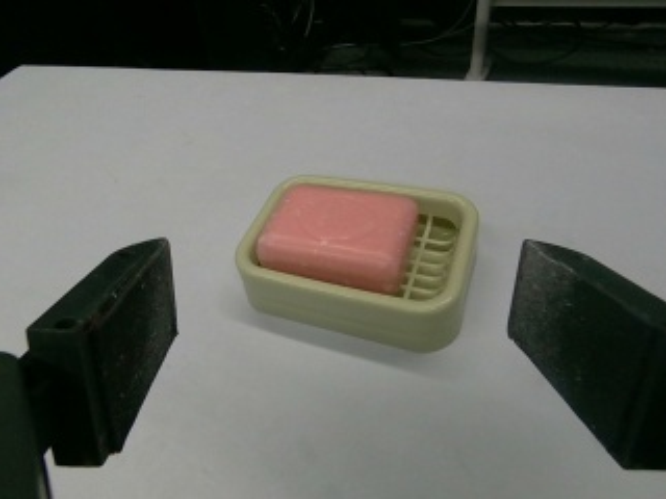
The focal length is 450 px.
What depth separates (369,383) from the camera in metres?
0.221

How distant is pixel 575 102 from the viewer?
13.72 inches

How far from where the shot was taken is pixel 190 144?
0.386 metres

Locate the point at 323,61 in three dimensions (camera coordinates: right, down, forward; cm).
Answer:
(-3.6, -68.8, 164.9)

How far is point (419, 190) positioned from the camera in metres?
0.260

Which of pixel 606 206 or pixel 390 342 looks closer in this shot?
pixel 390 342

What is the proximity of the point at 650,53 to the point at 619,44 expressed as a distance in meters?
0.096

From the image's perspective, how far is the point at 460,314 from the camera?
226 millimetres

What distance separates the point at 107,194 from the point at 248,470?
256 mm

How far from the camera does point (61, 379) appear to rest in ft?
0.206

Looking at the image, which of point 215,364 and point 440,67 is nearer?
point 215,364

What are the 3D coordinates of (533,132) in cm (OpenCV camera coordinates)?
(14.3, -8.4, 33.2)

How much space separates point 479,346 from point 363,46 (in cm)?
167.5

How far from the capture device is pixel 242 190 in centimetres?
33.5

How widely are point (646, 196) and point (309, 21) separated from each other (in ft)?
5.140

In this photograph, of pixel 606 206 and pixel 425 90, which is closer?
pixel 606 206

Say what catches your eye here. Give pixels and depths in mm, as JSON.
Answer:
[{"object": "dish", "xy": [356, 258], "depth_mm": 221}, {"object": "soap", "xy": [340, 238], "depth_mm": 228}]

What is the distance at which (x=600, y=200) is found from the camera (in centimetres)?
28.0
